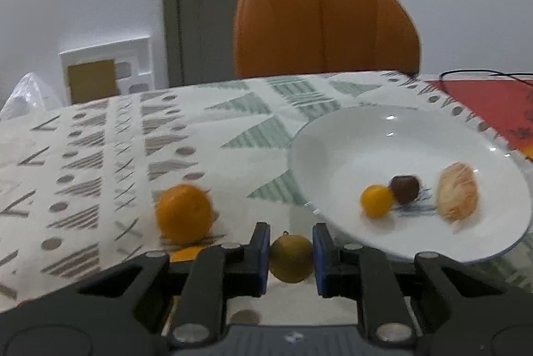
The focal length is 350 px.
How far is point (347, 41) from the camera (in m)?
0.792
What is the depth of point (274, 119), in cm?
38.2
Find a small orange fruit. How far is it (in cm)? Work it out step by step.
Pixel: (183, 207)
Edges: (171, 188), (197, 241)
Apparent span = √((197 - 171)² + (241 - 188)²) = 59 px
Physical span ≈ 4.0 cm
Depth = focal length × physical span / apparent span = 350 × 4.0 / 59 = 23.7 cm
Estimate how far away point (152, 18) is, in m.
1.414
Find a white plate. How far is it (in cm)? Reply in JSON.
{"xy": [349, 150], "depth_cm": 31.3}
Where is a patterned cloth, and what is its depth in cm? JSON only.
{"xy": [46, 200], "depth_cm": 24.6}
